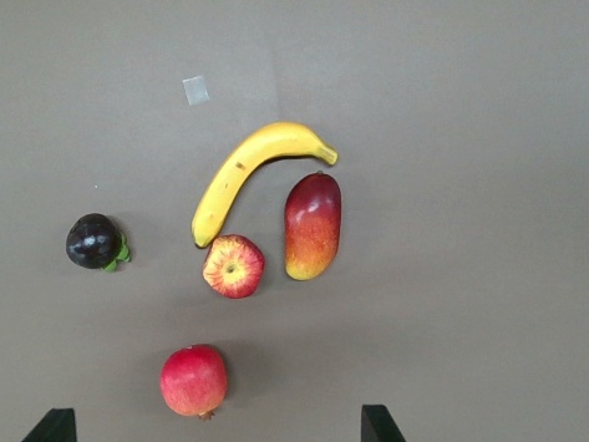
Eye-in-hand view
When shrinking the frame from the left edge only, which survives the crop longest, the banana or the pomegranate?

the banana

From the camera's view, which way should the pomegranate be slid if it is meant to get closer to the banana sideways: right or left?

right

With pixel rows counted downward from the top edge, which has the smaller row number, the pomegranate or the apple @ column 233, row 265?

the apple

